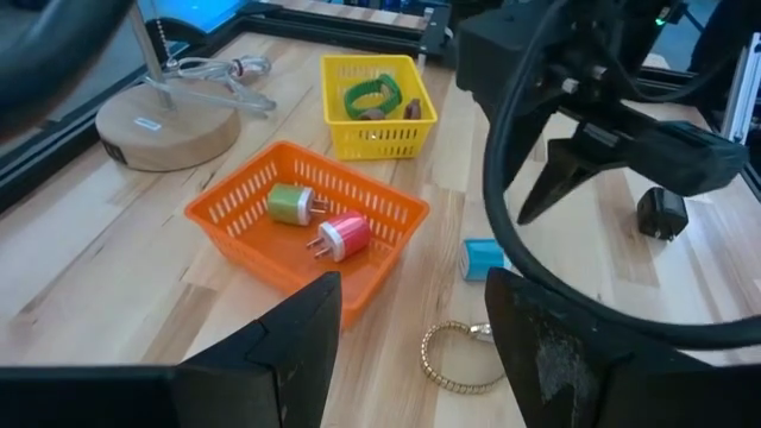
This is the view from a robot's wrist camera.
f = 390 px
Along the gripper's forward direction, how far do the fingertips have left to the small orange bin at (228, 215) (centimeters)? Number only. 20.1
How far ahead of the fingertips is the yellow bin at (389, 138), measured along the gripper's pointing direction (centimeters)? Number only. 31.2
What's the horizontal offset of the small orange bin at (228, 215) from the tool tip in this view (centimeters)? Number only. Use signs: + is left. +13.8
For alignment with the yellow bin at (389, 138), what lateral step should the arm take (centimeters)? Number only. Use signs: + is left. +0.5
